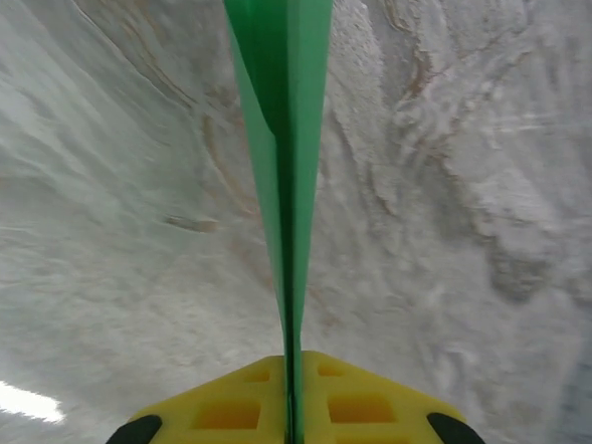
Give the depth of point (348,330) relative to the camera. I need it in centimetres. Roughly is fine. 24 centimetres, roughly.
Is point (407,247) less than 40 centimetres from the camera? Yes
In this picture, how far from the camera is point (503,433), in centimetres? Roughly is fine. I'd estimate 37 centimetres.
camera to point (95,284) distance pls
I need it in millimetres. 161 millimetres.
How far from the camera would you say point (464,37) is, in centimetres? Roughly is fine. Roughly 27 centimetres.
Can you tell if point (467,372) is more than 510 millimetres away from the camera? No
